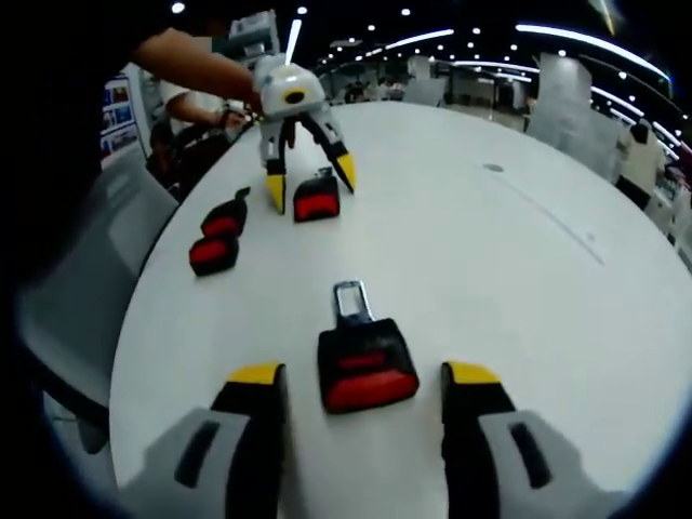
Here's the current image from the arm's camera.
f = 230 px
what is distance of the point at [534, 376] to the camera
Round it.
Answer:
10 cm
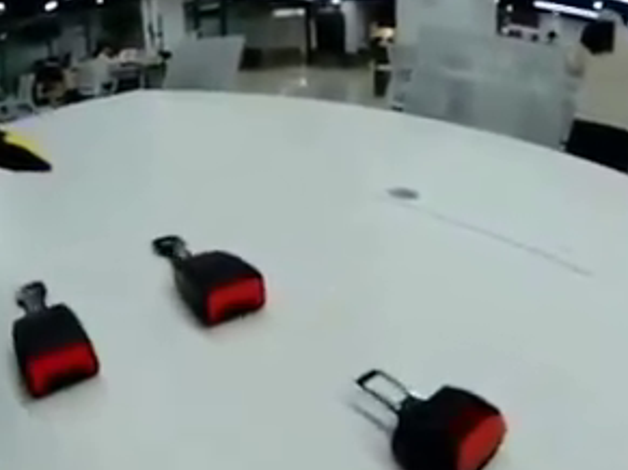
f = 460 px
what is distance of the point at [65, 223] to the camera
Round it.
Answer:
47 cm
